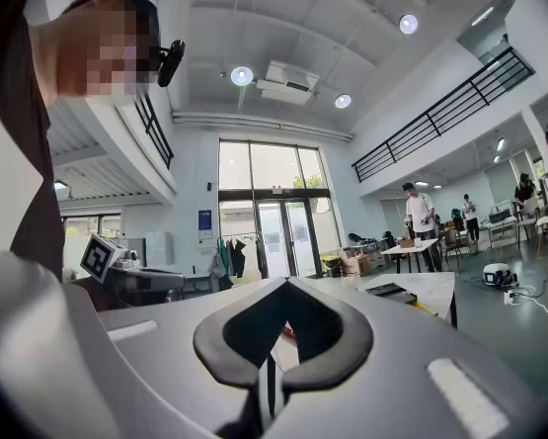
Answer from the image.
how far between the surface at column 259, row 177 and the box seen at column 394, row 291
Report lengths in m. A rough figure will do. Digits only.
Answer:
4.0
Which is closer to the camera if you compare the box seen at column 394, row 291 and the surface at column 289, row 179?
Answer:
box seen at column 394, row 291
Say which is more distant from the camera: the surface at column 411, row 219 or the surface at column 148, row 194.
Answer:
surface at column 148, row 194
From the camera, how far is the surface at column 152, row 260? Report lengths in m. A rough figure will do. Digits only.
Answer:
2.5
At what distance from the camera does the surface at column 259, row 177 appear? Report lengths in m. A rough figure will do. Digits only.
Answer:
4.1
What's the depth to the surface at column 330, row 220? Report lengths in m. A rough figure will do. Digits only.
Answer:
4.5
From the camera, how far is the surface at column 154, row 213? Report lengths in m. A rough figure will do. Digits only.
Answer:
3.0
